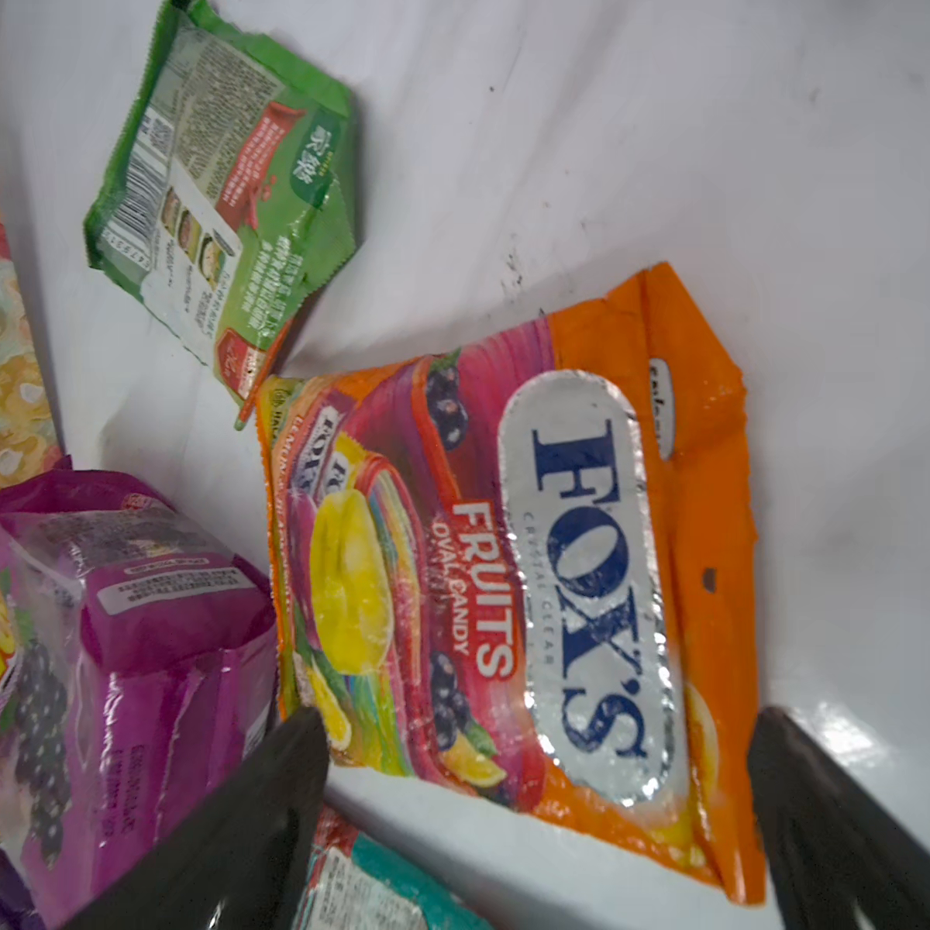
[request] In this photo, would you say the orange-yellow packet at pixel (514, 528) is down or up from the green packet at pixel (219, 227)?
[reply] down
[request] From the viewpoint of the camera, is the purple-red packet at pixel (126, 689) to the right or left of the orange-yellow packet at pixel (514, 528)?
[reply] left
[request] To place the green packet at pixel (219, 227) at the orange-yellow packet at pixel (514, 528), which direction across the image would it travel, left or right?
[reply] right
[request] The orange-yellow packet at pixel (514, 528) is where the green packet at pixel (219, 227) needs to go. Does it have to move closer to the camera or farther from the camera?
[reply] closer
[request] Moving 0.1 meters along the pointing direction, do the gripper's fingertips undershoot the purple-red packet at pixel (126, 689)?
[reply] nope
